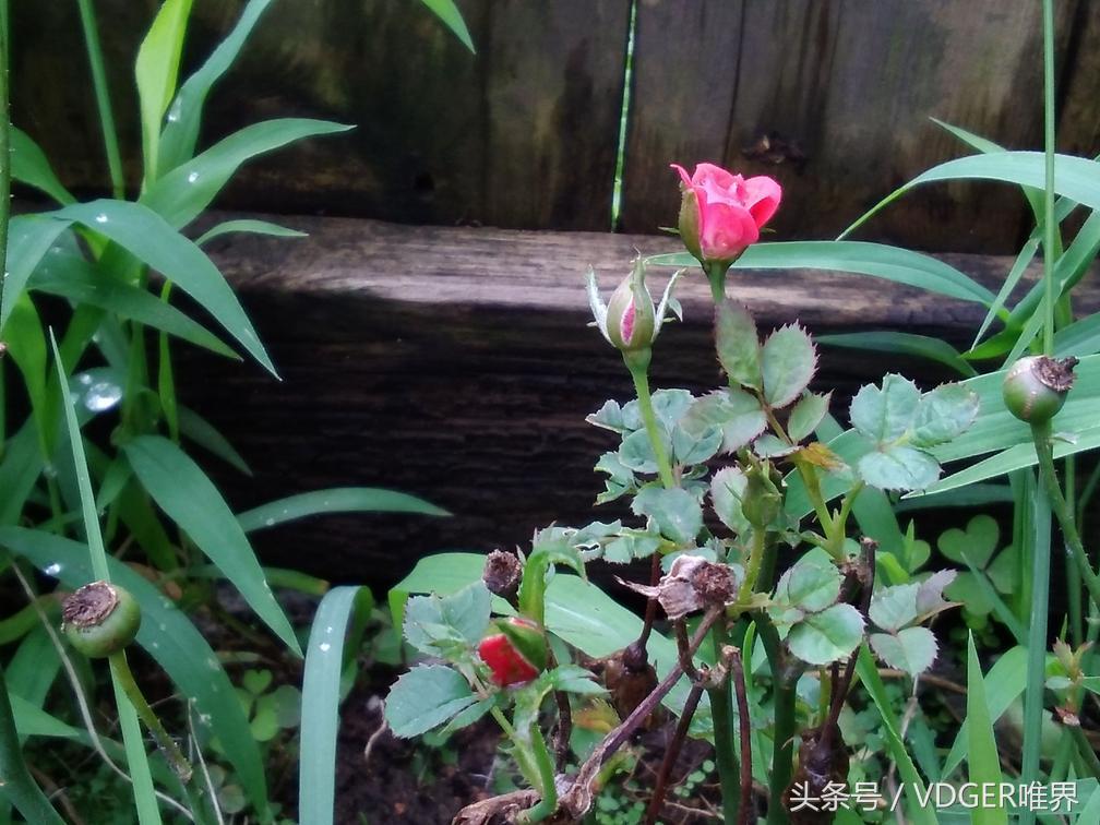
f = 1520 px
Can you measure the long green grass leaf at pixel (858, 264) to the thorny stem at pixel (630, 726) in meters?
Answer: 0.225
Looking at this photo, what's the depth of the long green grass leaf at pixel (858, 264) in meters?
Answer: 0.545
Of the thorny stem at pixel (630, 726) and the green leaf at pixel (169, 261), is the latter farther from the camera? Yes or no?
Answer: Yes
